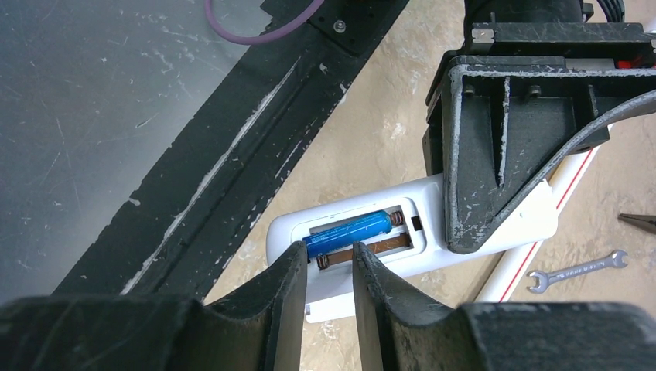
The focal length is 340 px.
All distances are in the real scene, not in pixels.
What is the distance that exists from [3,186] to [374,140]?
13.50 inches

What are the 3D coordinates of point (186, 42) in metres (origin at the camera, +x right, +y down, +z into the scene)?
(-0.150, -0.149, 0.336)

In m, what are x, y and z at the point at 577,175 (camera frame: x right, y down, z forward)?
(0.267, -0.017, 0.365)

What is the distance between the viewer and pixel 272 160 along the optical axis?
33.7cm

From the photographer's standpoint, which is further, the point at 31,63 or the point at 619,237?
the point at 619,237

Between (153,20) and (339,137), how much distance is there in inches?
8.65

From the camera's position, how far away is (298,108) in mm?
348

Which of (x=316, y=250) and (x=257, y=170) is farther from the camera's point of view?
(x=257, y=170)

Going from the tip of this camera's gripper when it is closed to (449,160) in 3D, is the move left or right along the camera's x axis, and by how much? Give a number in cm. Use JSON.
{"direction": "right", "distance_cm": 5.3}

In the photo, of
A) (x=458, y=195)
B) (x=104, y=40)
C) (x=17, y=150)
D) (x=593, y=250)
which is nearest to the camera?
(x=458, y=195)

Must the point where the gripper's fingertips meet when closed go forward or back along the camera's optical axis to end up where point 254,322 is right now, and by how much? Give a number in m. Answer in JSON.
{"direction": "back", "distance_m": 0.097}

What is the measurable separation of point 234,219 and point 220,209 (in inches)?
0.65

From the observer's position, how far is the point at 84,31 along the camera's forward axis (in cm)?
32.1

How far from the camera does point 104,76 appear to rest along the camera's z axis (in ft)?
1.044

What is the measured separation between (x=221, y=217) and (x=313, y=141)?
0.387 feet

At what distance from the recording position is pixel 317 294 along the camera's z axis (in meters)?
0.157

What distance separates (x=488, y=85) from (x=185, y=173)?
0.272m

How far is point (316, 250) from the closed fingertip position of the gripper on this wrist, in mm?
9

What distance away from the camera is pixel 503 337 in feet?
0.103

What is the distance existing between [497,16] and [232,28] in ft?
0.886

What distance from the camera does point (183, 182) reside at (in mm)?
318

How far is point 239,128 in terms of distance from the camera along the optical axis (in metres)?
0.335

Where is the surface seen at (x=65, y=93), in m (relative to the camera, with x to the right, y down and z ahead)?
(-0.252, -0.091, 0.310)

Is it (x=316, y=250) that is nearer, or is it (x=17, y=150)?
(x=316, y=250)

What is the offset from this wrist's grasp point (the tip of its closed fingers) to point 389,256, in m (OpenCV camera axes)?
(0.027, 0.004, 0.006)

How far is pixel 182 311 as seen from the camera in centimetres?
3.3

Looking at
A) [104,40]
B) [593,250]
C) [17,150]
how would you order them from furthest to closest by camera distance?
[593,250], [104,40], [17,150]
